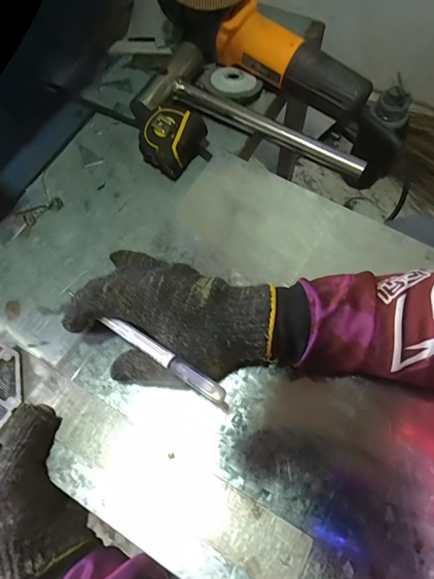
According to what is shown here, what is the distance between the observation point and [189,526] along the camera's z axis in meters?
0.284

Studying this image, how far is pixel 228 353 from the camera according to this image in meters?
0.285

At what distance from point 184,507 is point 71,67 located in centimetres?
55.4

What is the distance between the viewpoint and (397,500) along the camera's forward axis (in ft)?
0.974

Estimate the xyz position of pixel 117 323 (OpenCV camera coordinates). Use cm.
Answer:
(-7.8, 2.7, 29.5)

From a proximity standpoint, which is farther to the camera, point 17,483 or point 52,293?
point 52,293

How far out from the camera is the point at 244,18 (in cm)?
46.8

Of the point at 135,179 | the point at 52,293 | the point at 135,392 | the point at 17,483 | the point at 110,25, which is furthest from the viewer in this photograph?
the point at 110,25

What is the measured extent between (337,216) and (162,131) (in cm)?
22.5

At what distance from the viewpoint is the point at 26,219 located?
44.6 centimetres

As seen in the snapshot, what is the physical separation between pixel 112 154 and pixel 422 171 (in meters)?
0.868

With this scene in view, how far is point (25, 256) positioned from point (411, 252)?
41.7 cm

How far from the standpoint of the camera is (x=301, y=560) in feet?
0.901

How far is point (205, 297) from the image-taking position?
0.947 feet

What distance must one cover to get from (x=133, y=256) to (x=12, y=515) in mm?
222

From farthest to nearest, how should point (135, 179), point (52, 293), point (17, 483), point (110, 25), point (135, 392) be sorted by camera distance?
point (110, 25) > point (135, 179) > point (52, 293) > point (135, 392) > point (17, 483)

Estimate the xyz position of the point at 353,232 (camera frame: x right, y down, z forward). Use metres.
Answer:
(0.144, -0.060, 0.397)

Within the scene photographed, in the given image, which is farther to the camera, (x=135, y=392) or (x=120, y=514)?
(x=135, y=392)

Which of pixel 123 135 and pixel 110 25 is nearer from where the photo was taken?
pixel 123 135

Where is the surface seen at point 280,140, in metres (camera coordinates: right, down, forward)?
(0.078, -0.183, 0.465)

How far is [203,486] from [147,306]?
0.488 ft

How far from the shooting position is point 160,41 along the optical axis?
0.621 meters

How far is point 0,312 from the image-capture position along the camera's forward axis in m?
0.406
